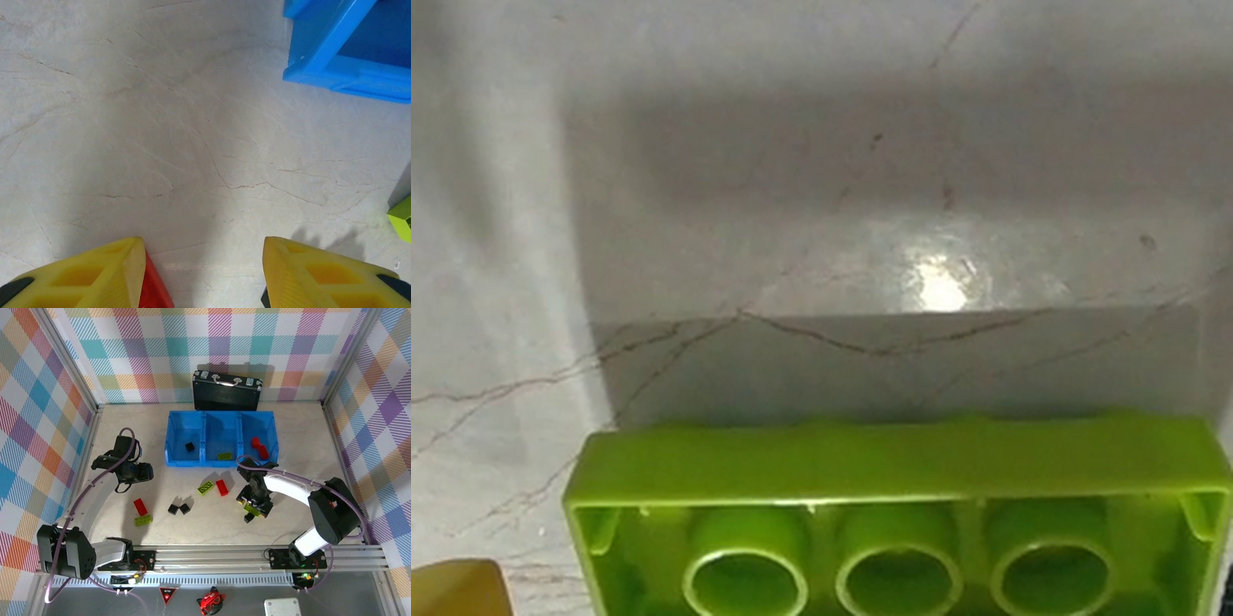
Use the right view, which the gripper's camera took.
Give me the range from the camera to the lime-green brick at (x=899, y=549).
A) 9.7 cm
B) 6.2 cm
C) 4.0 cm
D) 2.5 cm
A) 9.7 cm
Give me the side offset to the lime-green brick at (x=899, y=549), measured from the fingertips.
0.3 cm to the right
by how far is the lime-green brick at (x=899, y=549) above or below the gripper axis in the wrist cam image
0.2 cm up
